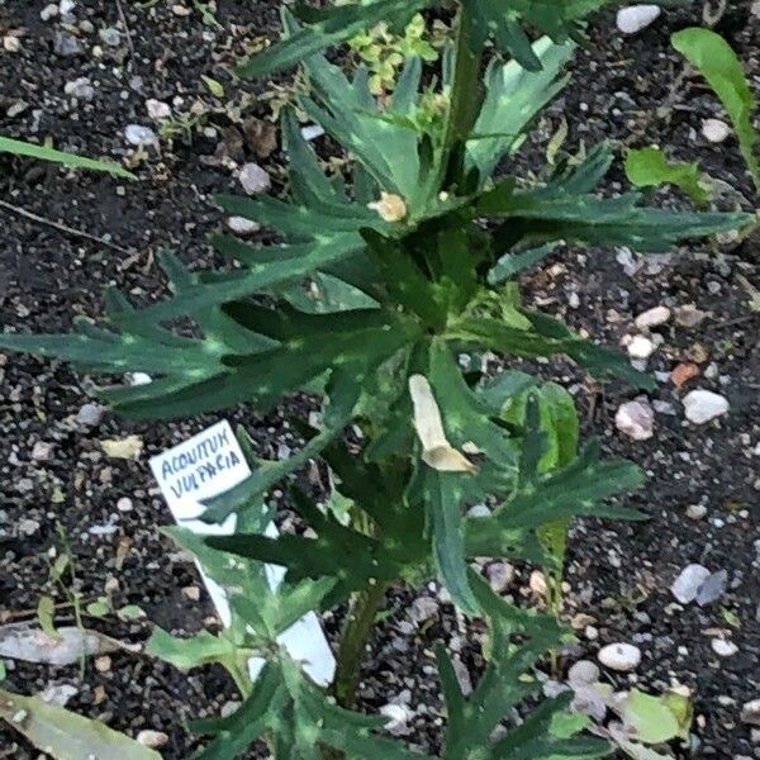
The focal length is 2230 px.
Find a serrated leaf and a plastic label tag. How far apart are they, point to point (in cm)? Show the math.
Serrated leaf: at (597, 221), depth ≈ 67.8 cm
Plastic label tag: at (185, 506), depth ≈ 91.8 cm
Gap across the image ≈ 17.7 cm
Depth gap = 91.8 - 67.8 = 24.0 cm
Distance = √(gap across the image² + depth gap²) = √(17.7² + 24.0²) = 29.8 cm
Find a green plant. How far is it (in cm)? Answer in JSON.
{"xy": [725, 86], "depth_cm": 101.2}
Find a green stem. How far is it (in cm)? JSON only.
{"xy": [461, 101], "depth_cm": 67.3}
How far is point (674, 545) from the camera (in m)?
0.946
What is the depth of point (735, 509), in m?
0.953
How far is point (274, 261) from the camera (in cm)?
67.3
